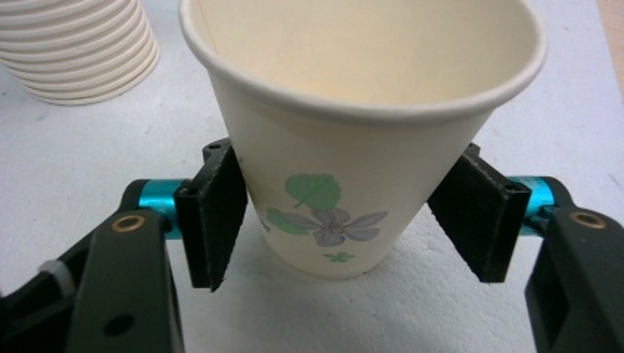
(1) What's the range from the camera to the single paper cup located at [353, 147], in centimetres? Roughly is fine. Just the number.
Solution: 5
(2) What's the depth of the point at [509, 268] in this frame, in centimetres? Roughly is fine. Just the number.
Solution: 12
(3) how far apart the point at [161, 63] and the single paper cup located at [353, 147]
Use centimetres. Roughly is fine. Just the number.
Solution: 17
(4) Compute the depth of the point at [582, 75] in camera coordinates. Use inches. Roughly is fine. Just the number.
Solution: 7
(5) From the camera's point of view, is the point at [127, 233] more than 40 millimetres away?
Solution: yep
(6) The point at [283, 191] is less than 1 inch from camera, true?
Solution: nope
